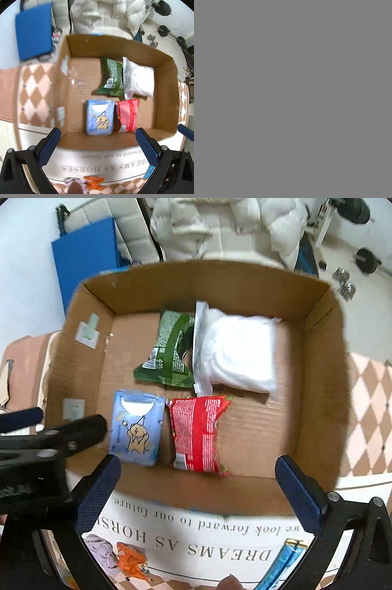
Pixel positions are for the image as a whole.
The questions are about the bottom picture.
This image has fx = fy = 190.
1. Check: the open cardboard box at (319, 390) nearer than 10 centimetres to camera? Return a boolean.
false
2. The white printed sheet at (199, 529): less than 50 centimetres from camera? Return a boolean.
true
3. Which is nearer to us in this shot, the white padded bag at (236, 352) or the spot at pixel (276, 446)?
The white padded bag at (236, 352) is closer.
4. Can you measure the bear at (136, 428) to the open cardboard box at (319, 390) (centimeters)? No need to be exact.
They're about 23 centimetres apart.
